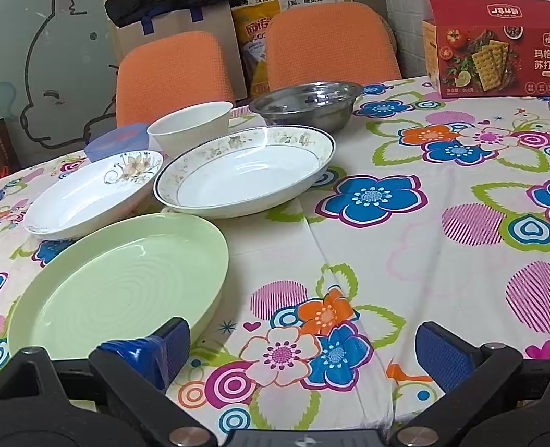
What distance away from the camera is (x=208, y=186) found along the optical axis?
39.5cm

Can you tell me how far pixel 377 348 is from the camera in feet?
0.622

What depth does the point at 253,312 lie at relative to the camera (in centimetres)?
23.4

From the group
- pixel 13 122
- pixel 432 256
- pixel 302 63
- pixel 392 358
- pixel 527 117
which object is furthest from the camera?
pixel 13 122

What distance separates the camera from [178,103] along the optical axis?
1023 mm

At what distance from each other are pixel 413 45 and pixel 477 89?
807mm

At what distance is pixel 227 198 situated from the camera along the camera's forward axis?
0.367 meters

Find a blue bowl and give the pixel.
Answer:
(116, 141)

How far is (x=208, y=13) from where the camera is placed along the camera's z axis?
1188mm

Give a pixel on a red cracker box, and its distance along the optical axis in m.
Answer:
[499,47], 0.444 m

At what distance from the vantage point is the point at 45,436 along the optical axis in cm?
5.0

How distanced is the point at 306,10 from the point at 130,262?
95.0cm

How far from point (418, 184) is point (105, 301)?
10.72 inches

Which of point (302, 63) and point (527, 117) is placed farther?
point (302, 63)

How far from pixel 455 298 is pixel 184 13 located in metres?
1.306

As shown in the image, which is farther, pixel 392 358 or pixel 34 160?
pixel 34 160

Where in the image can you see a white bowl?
(189,124)

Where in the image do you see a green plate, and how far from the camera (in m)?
[122, 279], 0.290 m

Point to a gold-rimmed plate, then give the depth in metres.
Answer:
[244,171], 0.412 metres

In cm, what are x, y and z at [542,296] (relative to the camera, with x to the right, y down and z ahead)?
(15.4, 4.2, 18.5)

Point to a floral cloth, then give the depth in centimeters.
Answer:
[463,226], 25.8 centimeters

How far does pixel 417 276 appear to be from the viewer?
0.227 m

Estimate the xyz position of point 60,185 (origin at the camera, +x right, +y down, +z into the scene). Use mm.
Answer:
(-272, -48, 439)
